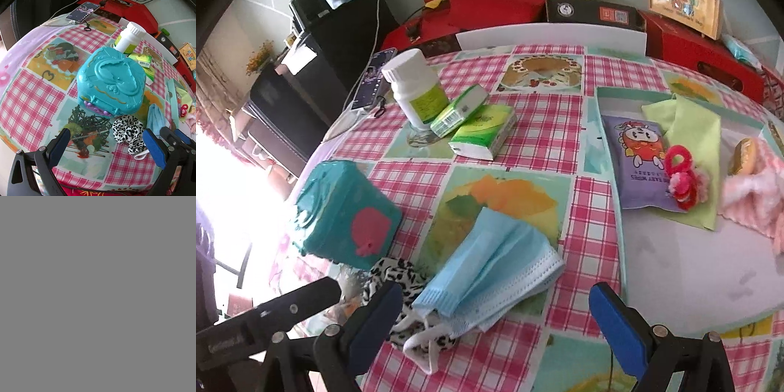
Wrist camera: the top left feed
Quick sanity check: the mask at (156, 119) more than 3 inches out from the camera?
Yes

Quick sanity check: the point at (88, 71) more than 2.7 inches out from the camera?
Yes

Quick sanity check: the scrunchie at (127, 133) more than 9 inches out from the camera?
No

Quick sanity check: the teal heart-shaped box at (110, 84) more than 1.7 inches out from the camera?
Yes

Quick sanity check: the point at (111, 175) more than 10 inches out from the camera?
No

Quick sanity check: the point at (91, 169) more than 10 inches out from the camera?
No

